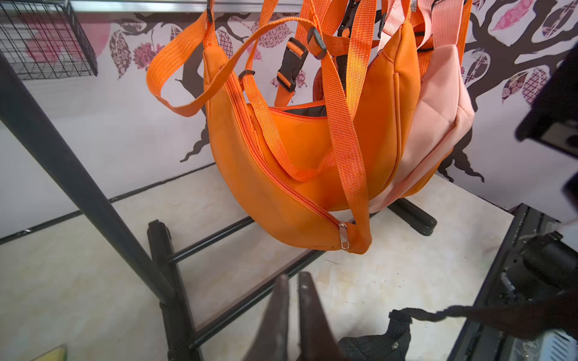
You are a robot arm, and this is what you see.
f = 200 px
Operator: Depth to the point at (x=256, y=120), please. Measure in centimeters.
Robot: 30.3
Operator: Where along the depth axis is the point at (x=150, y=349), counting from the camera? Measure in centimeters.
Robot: 32.7
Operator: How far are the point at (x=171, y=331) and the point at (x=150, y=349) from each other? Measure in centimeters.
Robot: 5.3
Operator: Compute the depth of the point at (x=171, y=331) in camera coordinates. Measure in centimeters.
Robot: 31.8
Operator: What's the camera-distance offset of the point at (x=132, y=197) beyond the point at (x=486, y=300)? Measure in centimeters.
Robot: 16.8
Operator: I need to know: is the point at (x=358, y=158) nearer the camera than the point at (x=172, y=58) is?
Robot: Yes
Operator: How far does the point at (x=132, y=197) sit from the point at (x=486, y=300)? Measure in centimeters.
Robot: 86.2
